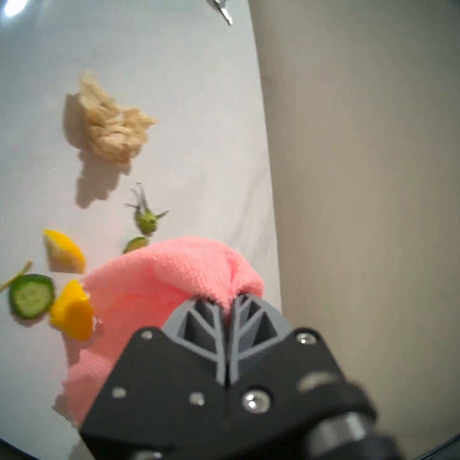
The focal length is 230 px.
Query: Determine the physical width of the lemon wedge at (65, 253). Tell me briefly.
Result: Side to side, the width of the lemon wedge at (65, 253) is about 1.7 cm.
